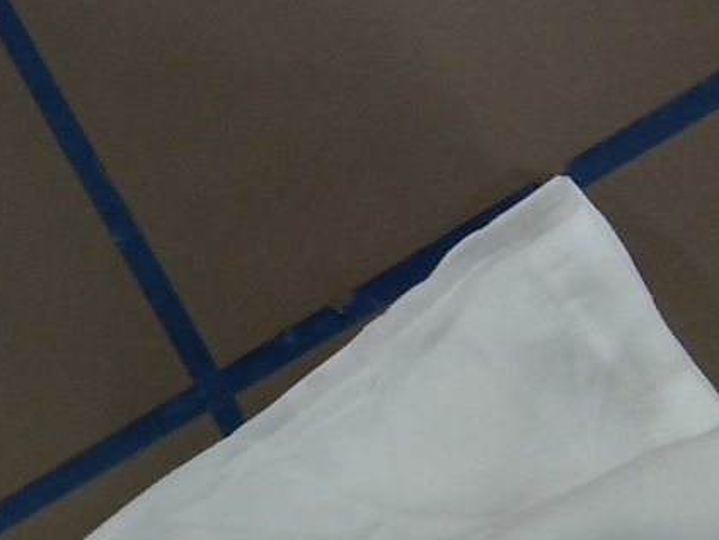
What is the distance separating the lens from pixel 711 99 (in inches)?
9.33

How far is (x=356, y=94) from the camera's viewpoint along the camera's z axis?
255mm

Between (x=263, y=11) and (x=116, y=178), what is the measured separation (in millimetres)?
76

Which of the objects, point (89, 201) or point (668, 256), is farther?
point (89, 201)

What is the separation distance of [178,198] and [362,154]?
0.064 metres

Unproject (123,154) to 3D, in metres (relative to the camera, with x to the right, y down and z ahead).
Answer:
(-0.081, -0.040, 0.268)

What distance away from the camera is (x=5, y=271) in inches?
10.82

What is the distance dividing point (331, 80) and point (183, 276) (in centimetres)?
8.2

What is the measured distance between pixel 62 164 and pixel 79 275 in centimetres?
3.9

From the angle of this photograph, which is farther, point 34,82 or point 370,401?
point 34,82

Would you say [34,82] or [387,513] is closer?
[387,513]

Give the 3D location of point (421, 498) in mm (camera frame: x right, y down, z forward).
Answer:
(19, 69, 242)

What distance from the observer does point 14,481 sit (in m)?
0.273

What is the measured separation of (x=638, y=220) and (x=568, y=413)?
62 millimetres

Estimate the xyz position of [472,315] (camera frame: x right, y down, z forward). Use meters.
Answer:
(0.034, 0.014, 0.240)

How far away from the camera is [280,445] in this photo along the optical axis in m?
0.252

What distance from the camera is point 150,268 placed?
26.5 centimetres

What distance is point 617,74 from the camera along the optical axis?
0.793 ft

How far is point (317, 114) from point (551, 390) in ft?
0.374

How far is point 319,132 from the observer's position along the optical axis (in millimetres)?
257

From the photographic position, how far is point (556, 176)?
24.1cm
